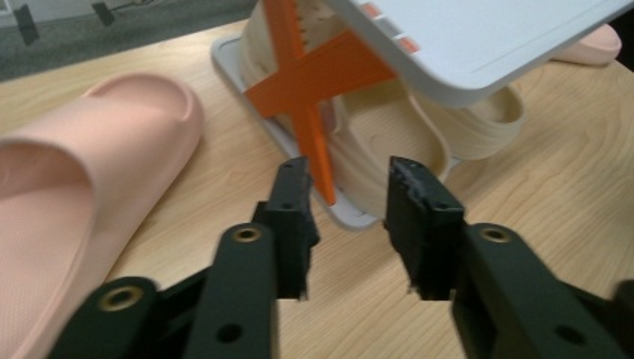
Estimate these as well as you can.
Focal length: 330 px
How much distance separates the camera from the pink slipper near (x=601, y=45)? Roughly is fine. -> Roughly 18 in.
